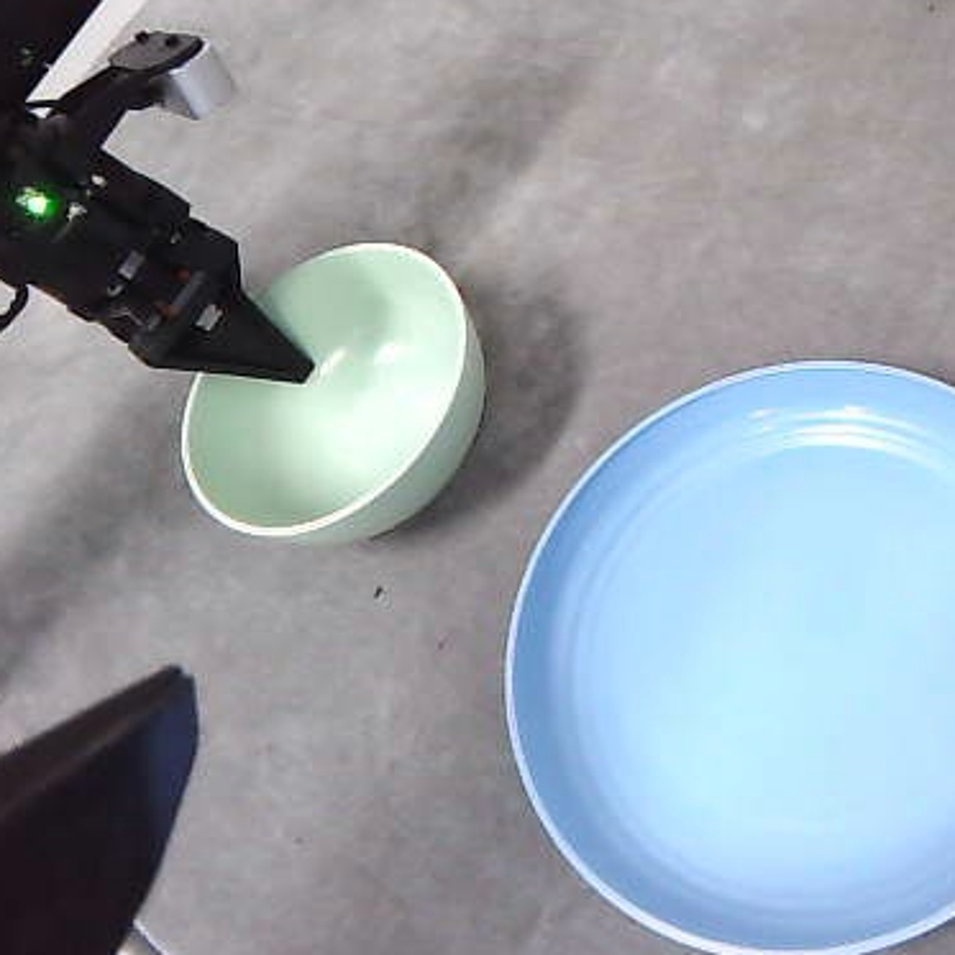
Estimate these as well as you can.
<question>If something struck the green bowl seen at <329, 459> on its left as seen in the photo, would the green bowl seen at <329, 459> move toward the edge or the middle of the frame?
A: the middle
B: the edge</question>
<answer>A: the middle</answer>
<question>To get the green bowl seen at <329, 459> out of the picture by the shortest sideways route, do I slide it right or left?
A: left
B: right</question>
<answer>A: left</answer>
